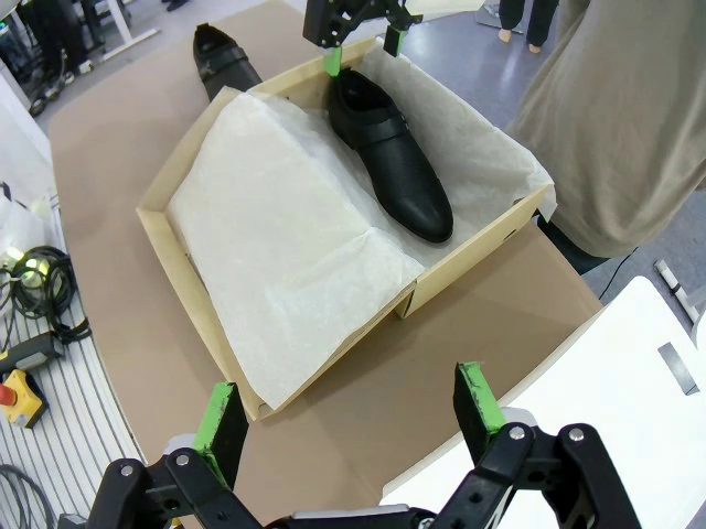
- closest between the spot at pixel (542,22) and the spot at pixel (306,181): The spot at pixel (306,181)
- closest between the spot at pixel (110,68) and the spot at pixel (161,408): The spot at pixel (161,408)
- closest between the spot at pixel (589,349) and the spot at pixel (118,212): The spot at pixel (589,349)
- the spot at pixel (612,148) → the spot at pixel (542,22) length: 215.8 centimetres
- the spot at pixel (118,212) to the spot at pixel (306,181) dist: 33.8 centimetres
- distance camera to the spot at pixel (612,148): 48.1 centimetres
- the spot at pixel (589,349) ↔ the spot at pixel (110,68) distance: 301.8 centimetres
